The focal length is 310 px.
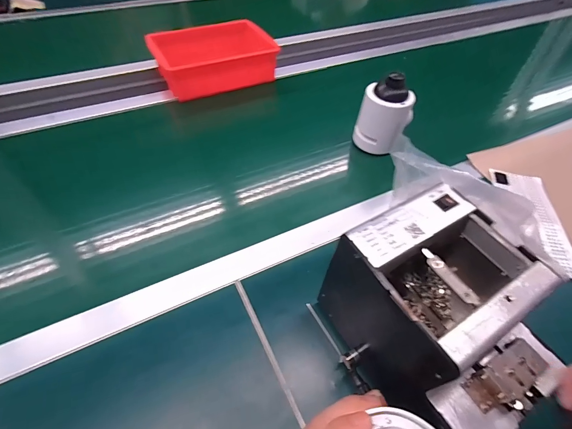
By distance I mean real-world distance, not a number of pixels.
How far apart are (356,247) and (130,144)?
38.13 inches

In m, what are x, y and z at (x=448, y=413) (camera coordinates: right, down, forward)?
(0.124, 0.152, 0.239)

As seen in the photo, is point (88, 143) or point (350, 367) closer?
point (350, 367)

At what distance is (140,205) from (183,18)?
1.047 meters

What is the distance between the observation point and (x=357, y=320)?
13.12 inches

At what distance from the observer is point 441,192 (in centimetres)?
28.9

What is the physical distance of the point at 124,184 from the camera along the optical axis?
3.337ft

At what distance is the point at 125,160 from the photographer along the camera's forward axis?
3.299 ft

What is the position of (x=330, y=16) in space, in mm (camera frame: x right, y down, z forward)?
(192, -863, 1367)

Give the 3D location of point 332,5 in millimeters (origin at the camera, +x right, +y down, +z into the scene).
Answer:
(198, -897, 1343)

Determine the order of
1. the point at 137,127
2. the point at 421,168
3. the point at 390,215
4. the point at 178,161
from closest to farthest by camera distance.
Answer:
the point at 390,215 → the point at 421,168 → the point at 137,127 → the point at 178,161

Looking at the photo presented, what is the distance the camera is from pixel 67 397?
12.40 inches

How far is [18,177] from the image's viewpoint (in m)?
0.761

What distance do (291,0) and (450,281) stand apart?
1.434 metres

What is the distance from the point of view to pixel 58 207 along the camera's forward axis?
2.813 feet

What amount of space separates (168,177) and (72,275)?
1.383ft

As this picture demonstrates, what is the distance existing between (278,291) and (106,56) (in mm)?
1407

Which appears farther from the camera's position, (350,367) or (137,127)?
(137,127)

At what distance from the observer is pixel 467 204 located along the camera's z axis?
281mm

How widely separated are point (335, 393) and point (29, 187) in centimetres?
87.3

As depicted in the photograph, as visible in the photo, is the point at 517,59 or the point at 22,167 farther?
the point at 517,59

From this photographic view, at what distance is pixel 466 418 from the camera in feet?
0.779

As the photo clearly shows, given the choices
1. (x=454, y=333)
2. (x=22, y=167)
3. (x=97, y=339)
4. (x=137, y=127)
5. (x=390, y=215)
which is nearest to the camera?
(x=454, y=333)
